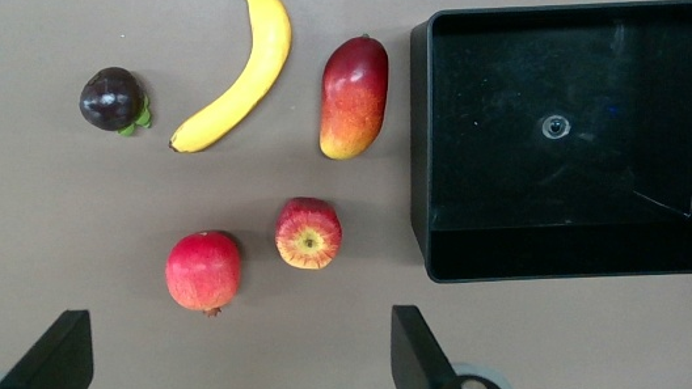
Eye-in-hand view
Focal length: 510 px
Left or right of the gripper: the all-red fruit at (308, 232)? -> right
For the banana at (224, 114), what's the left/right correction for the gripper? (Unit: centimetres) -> 4 to the left
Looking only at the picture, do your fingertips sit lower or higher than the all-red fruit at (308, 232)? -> Lower.
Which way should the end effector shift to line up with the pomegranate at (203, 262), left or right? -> left
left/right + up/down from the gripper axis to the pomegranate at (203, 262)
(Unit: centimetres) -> 6 to the left / 10 down
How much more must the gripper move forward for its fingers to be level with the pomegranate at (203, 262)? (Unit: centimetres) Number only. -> 32
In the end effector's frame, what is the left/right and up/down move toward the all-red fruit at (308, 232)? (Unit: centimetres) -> 4 to the right / 7 down
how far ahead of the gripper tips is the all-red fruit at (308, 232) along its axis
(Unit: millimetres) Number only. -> 318
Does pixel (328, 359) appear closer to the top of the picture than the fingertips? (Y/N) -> N.
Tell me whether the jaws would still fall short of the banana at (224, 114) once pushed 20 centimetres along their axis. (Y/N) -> Y.
